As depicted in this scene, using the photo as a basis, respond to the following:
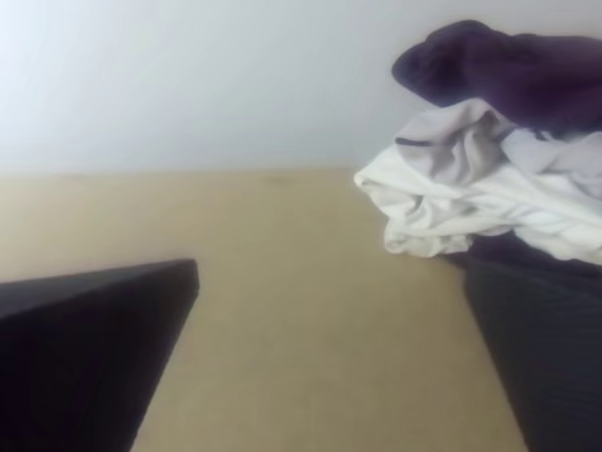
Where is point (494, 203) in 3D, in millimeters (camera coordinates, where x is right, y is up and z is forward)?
(139, 13, 291)

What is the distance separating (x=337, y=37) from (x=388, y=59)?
8.2cm

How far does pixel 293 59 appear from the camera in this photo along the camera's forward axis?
1.936 feet

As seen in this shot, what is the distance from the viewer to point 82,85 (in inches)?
24.00

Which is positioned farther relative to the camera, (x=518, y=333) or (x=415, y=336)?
(x=415, y=336)

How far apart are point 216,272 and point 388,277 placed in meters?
0.142

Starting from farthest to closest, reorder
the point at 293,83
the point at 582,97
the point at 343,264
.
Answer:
the point at 293,83 > the point at 343,264 > the point at 582,97

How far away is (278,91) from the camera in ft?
2.009

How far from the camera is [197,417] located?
231mm

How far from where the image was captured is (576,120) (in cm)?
20.9

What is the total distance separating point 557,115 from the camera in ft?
0.702

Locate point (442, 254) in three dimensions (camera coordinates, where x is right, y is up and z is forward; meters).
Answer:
(0.119, -0.026, 0.355)

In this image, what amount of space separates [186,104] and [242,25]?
5.77 inches

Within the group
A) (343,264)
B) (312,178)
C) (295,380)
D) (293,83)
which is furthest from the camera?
(293,83)

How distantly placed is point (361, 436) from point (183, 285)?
16.7 centimetres

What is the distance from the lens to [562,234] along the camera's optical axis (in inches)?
10.09

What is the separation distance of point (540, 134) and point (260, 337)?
0.230 meters

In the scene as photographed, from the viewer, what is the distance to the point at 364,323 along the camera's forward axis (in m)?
0.298

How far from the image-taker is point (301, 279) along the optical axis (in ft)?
1.147

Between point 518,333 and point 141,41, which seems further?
point 141,41

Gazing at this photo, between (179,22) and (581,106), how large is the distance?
546mm

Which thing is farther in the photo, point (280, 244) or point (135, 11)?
point (135, 11)

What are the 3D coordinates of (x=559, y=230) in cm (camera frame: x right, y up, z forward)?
(17.4, -0.8, 25.7)
